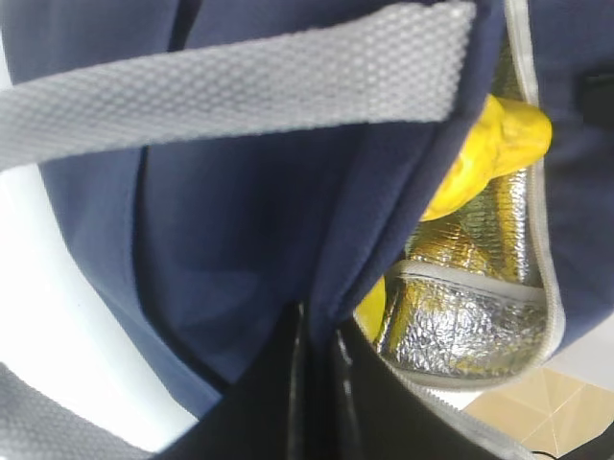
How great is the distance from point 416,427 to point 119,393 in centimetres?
23.4

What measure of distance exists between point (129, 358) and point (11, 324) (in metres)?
0.06

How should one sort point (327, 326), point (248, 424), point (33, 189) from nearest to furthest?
1. point (248, 424)
2. point (327, 326)
3. point (33, 189)

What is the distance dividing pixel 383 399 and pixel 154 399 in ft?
0.75

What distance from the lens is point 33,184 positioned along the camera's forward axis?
0.23 metres

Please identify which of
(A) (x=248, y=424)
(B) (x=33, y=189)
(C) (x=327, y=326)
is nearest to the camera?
(A) (x=248, y=424)

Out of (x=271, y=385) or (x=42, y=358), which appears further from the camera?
(x=42, y=358)

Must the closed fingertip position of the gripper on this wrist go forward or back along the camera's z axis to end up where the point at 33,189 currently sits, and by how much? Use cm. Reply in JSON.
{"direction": "forward", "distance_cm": 10.9}

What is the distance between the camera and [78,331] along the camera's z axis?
0.807 ft

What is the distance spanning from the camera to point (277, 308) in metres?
0.13

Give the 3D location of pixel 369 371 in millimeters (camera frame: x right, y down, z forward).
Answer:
(11, 28, 85)

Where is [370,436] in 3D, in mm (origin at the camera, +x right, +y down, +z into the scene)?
(9, 31, 65)

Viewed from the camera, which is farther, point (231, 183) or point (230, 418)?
point (231, 183)

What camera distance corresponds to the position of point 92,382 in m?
0.25

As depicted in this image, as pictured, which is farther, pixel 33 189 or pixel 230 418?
pixel 33 189

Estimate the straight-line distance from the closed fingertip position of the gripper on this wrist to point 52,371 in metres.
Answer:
0.19

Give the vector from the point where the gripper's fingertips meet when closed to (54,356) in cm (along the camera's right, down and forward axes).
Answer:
(-13.1, 3.7, 12.2)

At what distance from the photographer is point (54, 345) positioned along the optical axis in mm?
242

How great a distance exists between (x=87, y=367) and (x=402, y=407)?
22.5cm

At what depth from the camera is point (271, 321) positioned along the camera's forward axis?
0.418 ft

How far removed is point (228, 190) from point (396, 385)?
62 mm

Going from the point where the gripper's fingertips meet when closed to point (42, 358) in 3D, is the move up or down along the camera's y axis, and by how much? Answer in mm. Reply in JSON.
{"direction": "down", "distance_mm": 38}

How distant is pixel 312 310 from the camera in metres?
0.10

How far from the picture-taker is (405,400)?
3.00 inches

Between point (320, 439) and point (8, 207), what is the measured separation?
0.20m

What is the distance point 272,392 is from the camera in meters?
0.08

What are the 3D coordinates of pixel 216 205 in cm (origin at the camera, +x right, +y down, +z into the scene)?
(-2.3, -0.2, 12.0)
